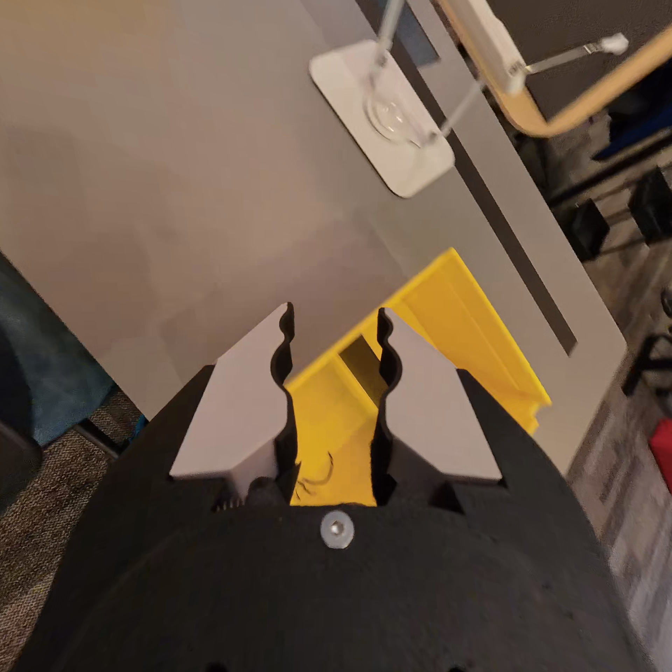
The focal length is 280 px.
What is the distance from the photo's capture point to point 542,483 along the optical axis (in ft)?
0.20

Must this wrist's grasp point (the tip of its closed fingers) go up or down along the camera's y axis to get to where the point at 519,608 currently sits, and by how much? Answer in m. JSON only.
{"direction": "down", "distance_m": 0.055}

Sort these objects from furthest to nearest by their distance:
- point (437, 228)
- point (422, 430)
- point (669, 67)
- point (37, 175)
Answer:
point (669, 67) → point (437, 228) → point (37, 175) → point (422, 430)

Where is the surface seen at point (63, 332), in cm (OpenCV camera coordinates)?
(-27.4, -0.3, 28.4)

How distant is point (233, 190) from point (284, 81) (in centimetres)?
18.3

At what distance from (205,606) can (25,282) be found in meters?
0.37

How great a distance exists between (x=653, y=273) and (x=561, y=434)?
2.91 metres

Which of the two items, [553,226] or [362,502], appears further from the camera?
[553,226]

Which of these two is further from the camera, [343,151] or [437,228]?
[437,228]

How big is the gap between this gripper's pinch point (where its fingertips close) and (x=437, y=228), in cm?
36.6

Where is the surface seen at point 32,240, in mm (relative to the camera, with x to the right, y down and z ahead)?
(-266, -83, 247)

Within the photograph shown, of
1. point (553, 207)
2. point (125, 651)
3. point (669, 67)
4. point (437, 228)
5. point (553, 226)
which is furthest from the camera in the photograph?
point (553, 207)

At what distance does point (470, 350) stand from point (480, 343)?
0.073ft

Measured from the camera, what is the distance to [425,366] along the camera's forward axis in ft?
0.31

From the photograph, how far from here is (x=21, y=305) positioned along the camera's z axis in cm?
26.6

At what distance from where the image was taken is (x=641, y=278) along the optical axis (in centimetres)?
218.6

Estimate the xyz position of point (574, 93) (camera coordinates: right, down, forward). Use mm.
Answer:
(234, -239, 278)

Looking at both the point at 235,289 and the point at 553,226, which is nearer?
the point at 235,289

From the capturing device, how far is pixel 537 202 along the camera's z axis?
0.56 metres

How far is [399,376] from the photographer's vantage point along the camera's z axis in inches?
3.56

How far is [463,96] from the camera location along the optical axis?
0.52 metres

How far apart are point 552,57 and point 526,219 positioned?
1.026ft

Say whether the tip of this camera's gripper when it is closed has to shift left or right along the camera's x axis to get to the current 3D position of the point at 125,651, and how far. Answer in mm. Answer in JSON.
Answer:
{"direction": "left", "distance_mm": 28}

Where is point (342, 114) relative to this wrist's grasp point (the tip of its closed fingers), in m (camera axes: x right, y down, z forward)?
(0.008, -0.299, 0.247)

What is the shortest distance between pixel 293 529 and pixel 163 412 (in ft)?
0.16

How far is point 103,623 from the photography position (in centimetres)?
4.0

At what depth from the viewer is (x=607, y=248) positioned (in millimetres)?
2035
